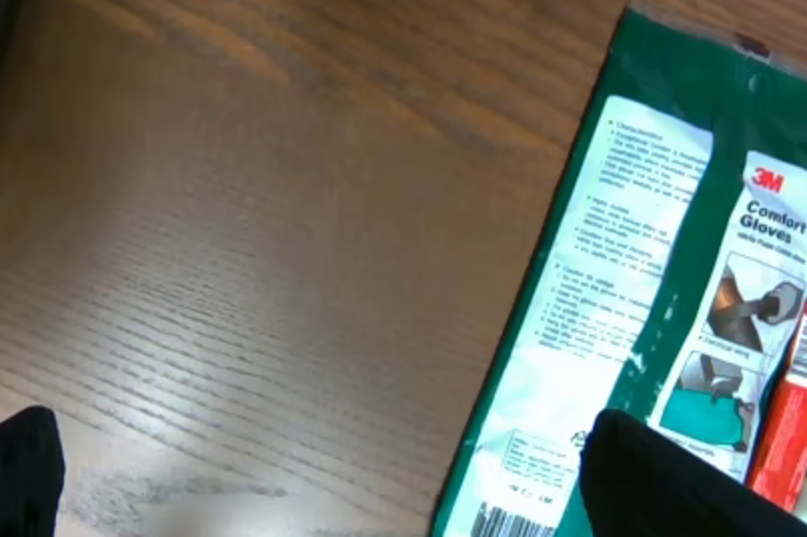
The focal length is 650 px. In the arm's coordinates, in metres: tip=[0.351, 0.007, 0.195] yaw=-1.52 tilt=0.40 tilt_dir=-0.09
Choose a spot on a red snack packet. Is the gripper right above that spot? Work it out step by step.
Red snack packet: pixel (803, 391)
Spot straight below the gripper: (287, 259)
Offset right in the picture ~ 0.242 m
Offset up in the picture ~ -0.059 m
Picture right, in the arm's axes = (cos(yaw), sin(yaw)) = (cos(-1.52), sin(-1.52)) = (0.051, -0.999)
Picture up, in the arm's axes = (-sin(yaw), cos(yaw)) = (0.999, 0.051)
Move = offset right * picture right + offset up * picture up = 0.242 * (0.051, -0.999) + (-0.059) * (0.999, 0.051) = (-0.047, -0.245) m
Target = tip + move = (0.351, 0.007) + (-0.047, -0.245) = (0.304, -0.238) m
Length of the move = sqrt((-0.047)**2 + (-0.245)**2) = 0.249 m
Lined up (within 0.02 m)? 0.249 >= 0.02, so no
